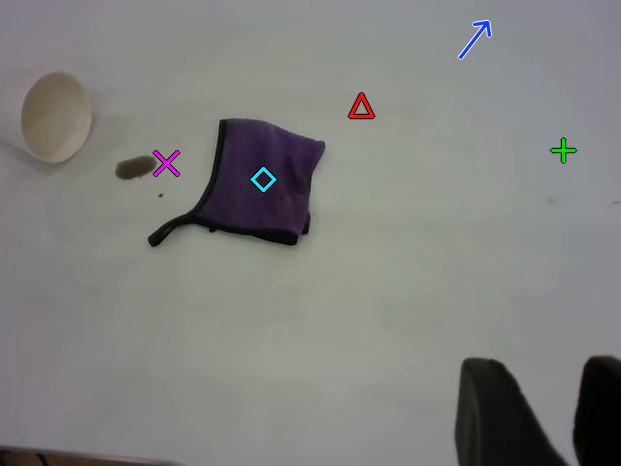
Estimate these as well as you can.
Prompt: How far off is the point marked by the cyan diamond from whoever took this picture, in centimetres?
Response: About 56.7 cm.

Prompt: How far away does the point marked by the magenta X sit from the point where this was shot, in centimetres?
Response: About 59.6 cm.

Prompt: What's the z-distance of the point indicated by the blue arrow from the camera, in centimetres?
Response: About 67.6 cm.

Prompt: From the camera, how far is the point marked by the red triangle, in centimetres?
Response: About 62.3 cm.

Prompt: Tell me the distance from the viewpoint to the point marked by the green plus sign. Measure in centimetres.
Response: About 58.0 cm.

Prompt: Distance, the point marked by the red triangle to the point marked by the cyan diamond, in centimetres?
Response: About 14.1 cm.

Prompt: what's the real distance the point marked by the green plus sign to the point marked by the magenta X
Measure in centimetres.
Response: About 39.2 cm.

